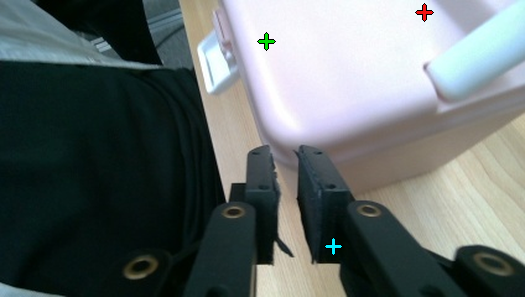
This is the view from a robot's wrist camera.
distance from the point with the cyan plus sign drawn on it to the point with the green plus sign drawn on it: 10.5cm
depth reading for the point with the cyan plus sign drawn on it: 7.7cm
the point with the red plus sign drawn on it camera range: 12.8cm
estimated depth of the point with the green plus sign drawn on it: 13.8cm
